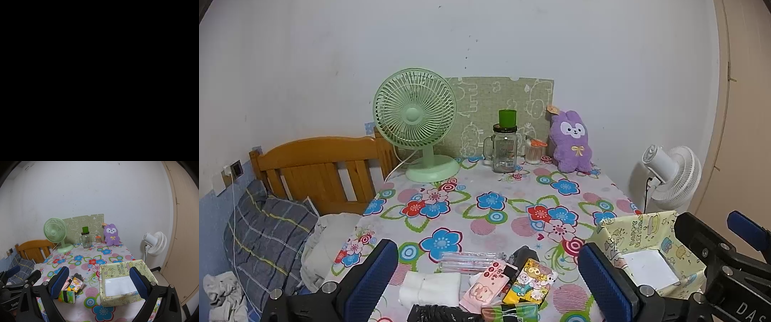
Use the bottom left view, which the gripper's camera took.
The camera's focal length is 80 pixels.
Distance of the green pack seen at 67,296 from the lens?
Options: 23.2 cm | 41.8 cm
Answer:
23.2 cm
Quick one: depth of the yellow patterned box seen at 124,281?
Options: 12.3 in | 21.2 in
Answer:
12.3 in
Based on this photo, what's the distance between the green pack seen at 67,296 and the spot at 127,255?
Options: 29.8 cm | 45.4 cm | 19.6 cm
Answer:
45.4 cm
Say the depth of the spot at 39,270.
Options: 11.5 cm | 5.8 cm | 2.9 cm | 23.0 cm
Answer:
11.5 cm
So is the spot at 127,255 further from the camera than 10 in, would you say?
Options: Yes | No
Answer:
Yes
